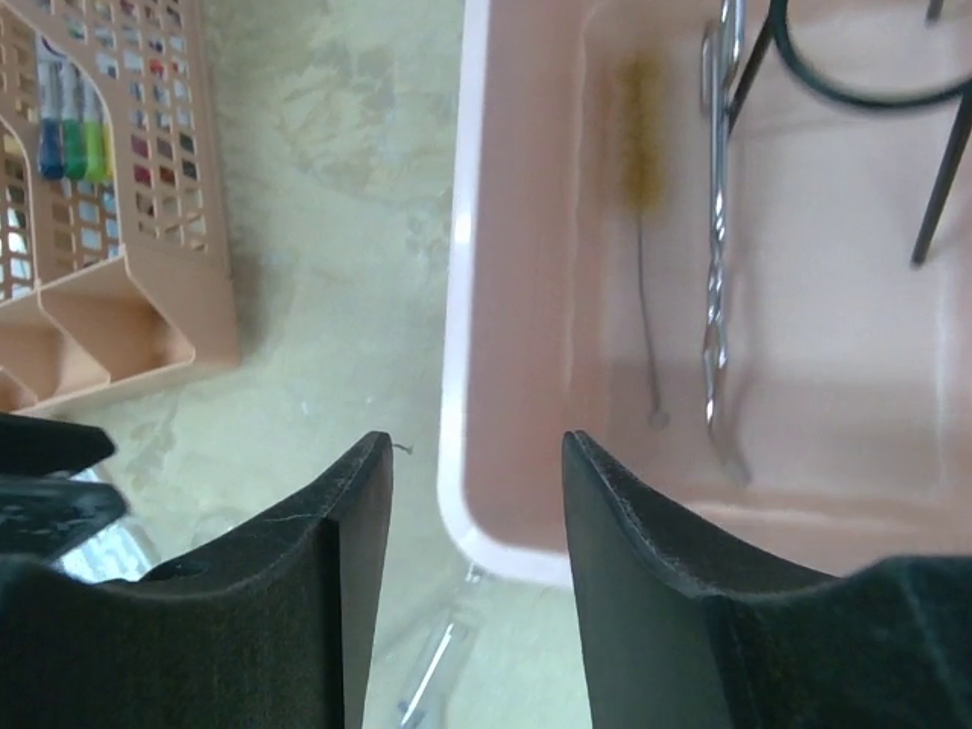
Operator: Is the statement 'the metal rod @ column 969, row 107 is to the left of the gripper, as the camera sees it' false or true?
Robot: False
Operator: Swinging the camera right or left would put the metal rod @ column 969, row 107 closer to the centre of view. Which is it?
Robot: Right
